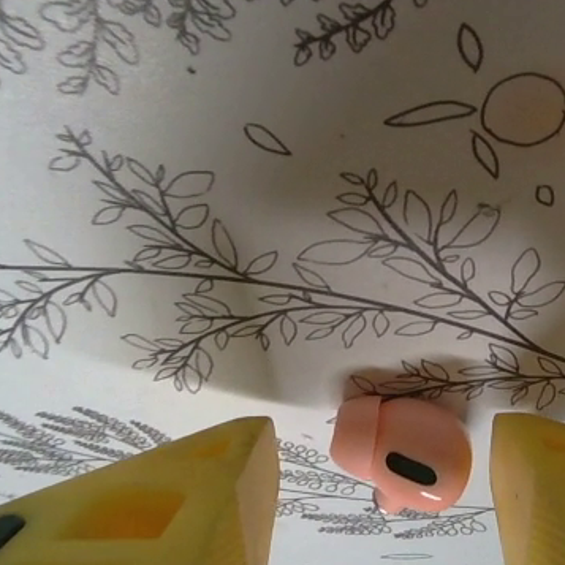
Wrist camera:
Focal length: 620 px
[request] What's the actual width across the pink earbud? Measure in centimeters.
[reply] 2.1cm.
